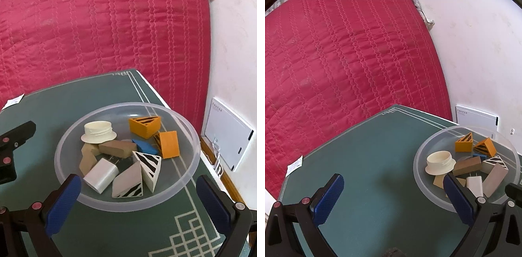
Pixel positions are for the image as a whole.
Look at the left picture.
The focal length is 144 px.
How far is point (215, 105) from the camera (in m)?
0.84
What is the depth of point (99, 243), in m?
0.13
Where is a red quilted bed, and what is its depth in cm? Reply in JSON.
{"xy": [79, 35], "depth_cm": 55.0}
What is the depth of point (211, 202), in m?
0.08
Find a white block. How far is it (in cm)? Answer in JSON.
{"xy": [102, 174], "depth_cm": 18.0}
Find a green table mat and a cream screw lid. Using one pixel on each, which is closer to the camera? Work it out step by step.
Green table mat: at (49, 107), depth ≈ 42.6 cm
Cream screw lid: at (98, 131), depth ≈ 22.5 cm
Comparison: 22.5 < 42.6
Answer: cream screw lid
